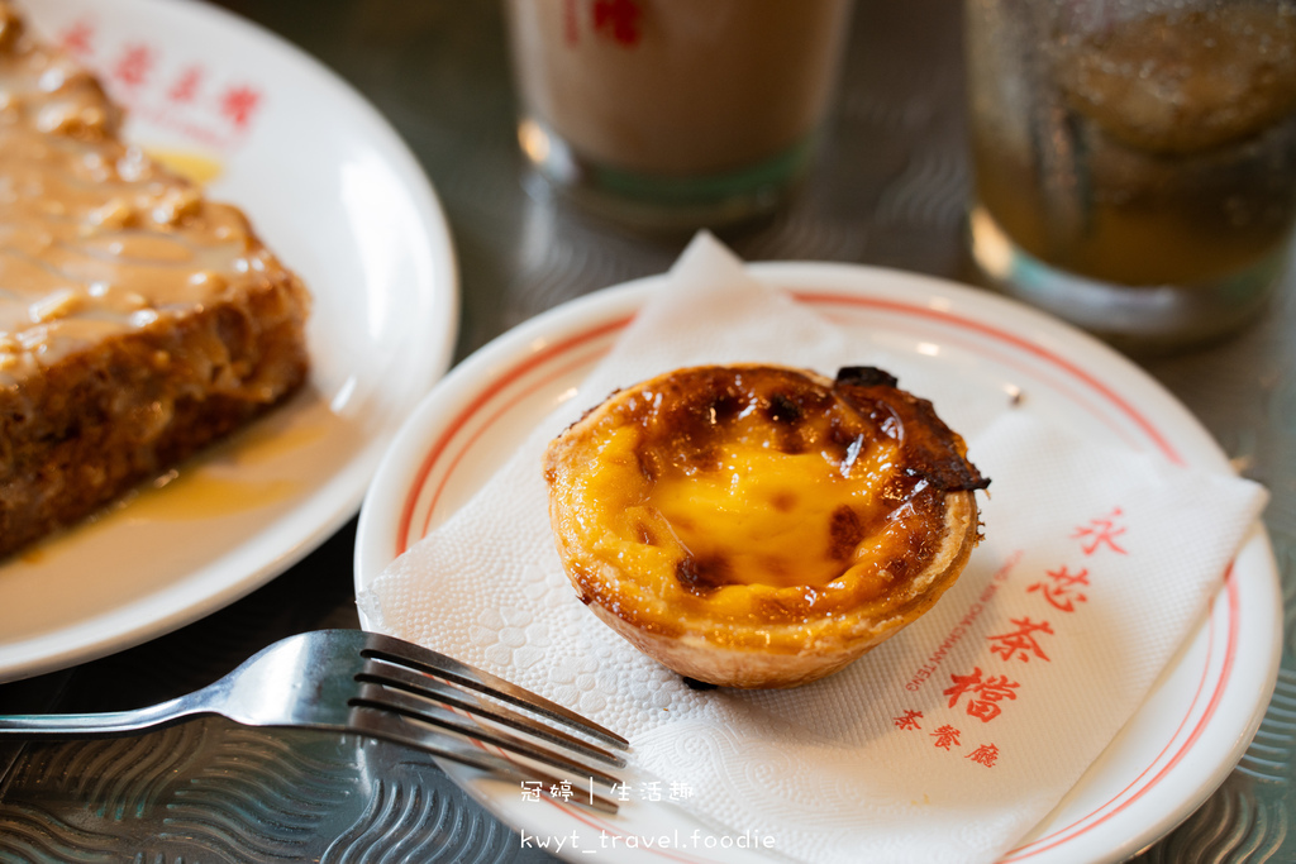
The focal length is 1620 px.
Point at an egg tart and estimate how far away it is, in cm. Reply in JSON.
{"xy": [762, 516], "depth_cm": 27.1}
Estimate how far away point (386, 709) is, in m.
0.256
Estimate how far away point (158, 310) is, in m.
0.323
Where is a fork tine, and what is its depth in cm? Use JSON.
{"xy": [466, 753], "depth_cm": 25.3}
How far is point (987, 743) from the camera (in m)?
0.268
